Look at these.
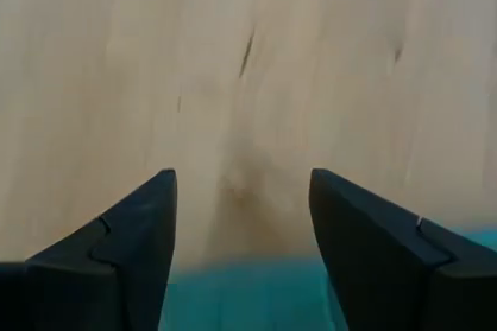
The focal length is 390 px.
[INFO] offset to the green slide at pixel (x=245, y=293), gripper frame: right: 1 inch, down: 4 inches and forward: 3 inches
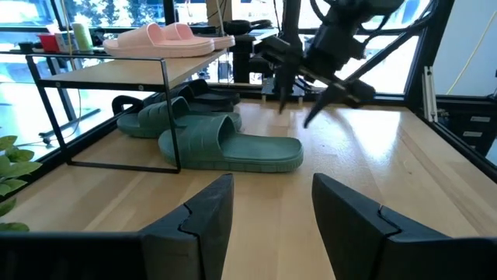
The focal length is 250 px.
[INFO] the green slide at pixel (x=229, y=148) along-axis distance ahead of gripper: 12 inches
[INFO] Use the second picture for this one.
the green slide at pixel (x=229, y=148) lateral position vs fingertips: left: 2 inches
